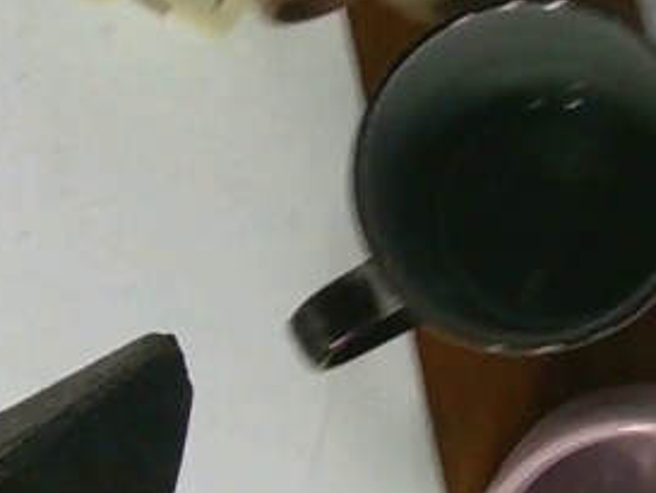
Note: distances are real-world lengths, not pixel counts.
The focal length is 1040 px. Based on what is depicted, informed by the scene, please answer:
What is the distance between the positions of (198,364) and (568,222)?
15.0 cm

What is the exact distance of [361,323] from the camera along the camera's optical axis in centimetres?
27.3

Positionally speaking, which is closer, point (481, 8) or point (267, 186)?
point (481, 8)

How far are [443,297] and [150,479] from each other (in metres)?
0.144

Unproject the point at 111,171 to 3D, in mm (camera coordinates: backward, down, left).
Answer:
(-413, -29, 81)

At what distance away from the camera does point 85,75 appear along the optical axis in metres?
0.421

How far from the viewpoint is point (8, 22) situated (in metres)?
0.434

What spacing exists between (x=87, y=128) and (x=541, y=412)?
0.209 metres

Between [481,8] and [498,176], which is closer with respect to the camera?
[481,8]

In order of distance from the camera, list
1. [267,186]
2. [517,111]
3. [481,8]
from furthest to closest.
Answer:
[267,186], [517,111], [481,8]

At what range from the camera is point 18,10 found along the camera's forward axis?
1.422 feet

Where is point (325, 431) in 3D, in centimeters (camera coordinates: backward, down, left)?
(-37.7, 6.6, 0.0)

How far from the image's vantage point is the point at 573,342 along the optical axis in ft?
0.810

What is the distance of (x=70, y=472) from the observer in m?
0.114

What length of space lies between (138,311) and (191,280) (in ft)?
0.078

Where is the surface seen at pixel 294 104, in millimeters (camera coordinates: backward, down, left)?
(-394, -53, 11)

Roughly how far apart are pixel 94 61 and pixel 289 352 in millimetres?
139

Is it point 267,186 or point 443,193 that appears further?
point 267,186

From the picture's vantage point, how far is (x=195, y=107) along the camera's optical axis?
406 millimetres

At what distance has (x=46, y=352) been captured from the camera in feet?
1.353

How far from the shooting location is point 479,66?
0.286m

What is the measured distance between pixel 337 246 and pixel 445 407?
0.077 m

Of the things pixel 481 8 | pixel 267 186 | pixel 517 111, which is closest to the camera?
pixel 481 8
